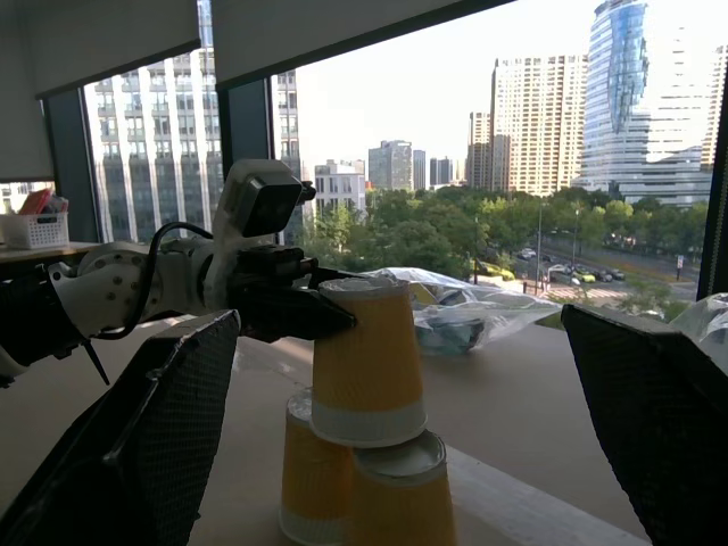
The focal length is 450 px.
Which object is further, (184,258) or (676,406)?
(184,258)

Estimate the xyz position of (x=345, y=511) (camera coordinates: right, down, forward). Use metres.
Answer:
(-0.008, 0.152, 0.283)

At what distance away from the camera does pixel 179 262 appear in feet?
1.100

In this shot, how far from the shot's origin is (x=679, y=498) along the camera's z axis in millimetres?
66

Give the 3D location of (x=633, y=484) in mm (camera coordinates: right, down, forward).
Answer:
(47, 36, 75)

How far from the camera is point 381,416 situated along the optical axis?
0.247 meters

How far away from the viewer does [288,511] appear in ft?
0.962

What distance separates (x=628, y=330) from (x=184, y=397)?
0.248 ft

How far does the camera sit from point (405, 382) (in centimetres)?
25.2

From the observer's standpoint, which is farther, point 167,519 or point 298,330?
point 298,330

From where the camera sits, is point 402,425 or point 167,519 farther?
point 402,425

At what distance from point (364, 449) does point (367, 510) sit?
0.102 ft

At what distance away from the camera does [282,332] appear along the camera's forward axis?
0.876ft

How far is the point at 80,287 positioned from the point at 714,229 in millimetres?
946

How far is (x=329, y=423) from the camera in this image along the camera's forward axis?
0.255 m

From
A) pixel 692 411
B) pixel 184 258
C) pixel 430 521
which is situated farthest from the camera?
pixel 184 258

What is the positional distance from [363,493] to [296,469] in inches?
2.44

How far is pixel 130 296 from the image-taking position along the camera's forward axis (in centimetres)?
33.0

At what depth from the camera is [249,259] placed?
295 millimetres

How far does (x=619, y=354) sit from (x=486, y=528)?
10.37 inches

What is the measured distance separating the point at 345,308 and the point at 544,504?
0.207 metres

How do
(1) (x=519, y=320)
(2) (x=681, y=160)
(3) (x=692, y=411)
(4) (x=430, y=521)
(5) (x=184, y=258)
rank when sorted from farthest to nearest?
1. (2) (x=681, y=160)
2. (1) (x=519, y=320)
3. (5) (x=184, y=258)
4. (4) (x=430, y=521)
5. (3) (x=692, y=411)

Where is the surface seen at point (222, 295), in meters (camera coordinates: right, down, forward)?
(-0.094, 0.015, 0.311)
